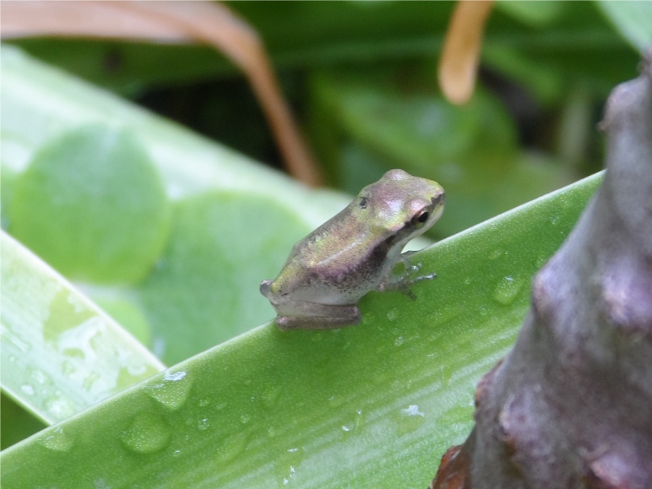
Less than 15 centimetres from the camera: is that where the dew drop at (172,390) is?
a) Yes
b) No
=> a
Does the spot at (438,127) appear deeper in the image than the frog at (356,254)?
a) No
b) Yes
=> b
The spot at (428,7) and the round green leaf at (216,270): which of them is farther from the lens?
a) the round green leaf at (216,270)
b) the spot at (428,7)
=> b
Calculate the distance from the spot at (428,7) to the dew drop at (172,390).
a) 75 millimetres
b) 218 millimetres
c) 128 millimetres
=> a
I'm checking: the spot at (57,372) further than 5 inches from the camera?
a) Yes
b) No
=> b
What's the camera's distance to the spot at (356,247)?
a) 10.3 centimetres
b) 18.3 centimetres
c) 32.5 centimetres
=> a
